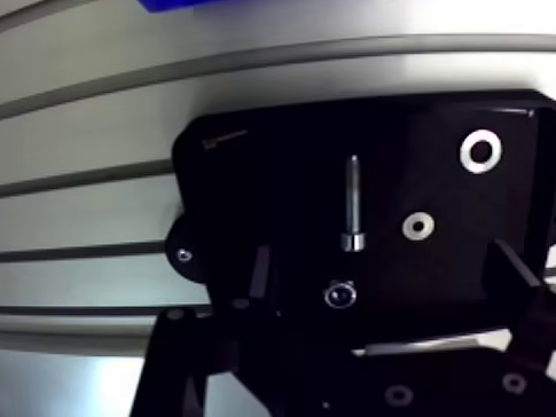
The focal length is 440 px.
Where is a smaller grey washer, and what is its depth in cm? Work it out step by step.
Location: (419, 225)
Endpoints: (401, 226), (435, 226)
Size in pixels = 435 - 401 = 34 px
Actual size ≈ 1.9 cm
Depth = focal length × actual size / size in pixels = 440 × 1.9 / 34 = 24.6 cm
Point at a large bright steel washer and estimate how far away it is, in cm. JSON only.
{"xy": [480, 152], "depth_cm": 21.6}
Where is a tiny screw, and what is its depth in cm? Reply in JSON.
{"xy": [225, 135], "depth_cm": 20.7}
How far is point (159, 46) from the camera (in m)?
0.20
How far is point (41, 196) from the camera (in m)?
0.24
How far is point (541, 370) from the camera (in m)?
0.08
